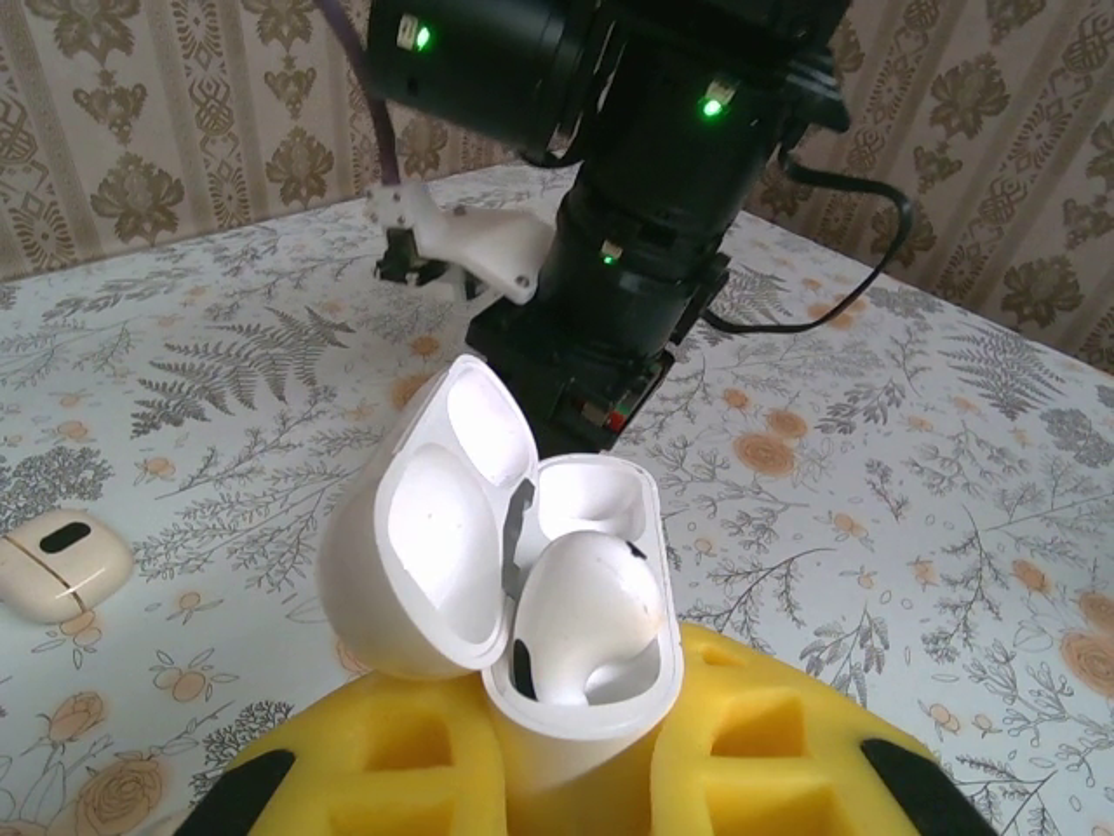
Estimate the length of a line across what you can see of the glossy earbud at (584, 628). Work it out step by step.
Physical size ≈ 1.3 cm
Edges: (531, 575), (621, 665)
Apparent size = sqrt((621 - 531)^2 + (665 - 575)^2) = 127 px
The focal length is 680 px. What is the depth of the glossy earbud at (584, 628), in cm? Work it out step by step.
Distance from the camera = focal length * physical size / apparent size = 680 * 1.3 / 127 = 7.0 cm
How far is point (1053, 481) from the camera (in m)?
0.455
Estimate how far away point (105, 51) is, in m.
0.474
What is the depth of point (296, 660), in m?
0.289
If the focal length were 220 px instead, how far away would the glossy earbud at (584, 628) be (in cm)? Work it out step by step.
Distance from the camera = focal length * physical size / apparent size = 220 * 1.3 / 127 = 2.3 cm
